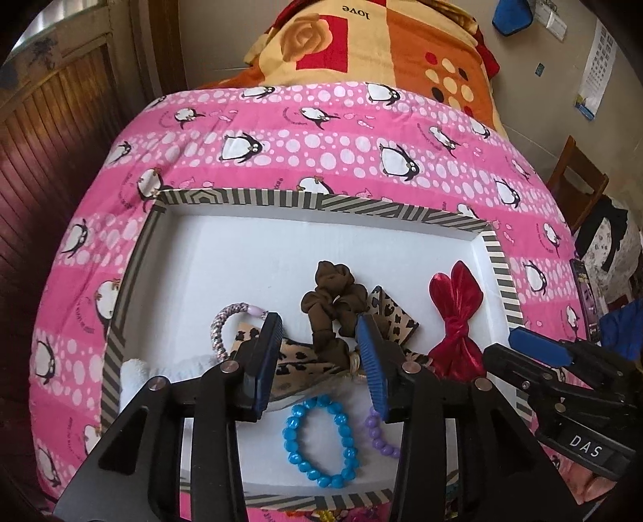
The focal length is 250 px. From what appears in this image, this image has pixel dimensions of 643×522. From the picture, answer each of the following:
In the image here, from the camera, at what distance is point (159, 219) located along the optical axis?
0.611 feet

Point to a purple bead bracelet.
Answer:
[380, 436]

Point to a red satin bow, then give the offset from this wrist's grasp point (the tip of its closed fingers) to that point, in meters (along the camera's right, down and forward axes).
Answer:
[456, 317], offset (0.112, 0.009, 0.043)

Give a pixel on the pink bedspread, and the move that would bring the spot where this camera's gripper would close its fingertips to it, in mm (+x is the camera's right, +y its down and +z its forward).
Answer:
(342,145), offset (29, -177, 144)

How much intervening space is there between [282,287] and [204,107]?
1.003 ft

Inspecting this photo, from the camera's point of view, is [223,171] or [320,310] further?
[223,171]

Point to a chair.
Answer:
(579, 189)

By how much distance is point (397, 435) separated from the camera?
0.144 meters

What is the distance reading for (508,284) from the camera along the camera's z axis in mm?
184

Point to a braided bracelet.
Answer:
(225, 321)

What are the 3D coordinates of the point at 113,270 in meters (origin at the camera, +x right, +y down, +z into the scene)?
(-0.194, 0.007, 0.175)

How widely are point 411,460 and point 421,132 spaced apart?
14.52 inches

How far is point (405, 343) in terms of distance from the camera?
0.592ft

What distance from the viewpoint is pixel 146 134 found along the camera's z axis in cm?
25.1

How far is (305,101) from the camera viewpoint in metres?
0.306

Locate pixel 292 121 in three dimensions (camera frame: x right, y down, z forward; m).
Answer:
(-0.033, -0.184, 0.285)

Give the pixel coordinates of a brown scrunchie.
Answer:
(332, 297)

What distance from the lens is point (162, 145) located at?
244 millimetres

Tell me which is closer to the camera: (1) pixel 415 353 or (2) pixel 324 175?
(1) pixel 415 353

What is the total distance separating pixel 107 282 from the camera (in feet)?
0.554

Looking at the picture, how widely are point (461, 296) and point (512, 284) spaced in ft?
0.203

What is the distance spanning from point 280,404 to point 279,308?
7.5 centimetres

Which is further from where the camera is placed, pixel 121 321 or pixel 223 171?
pixel 223 171
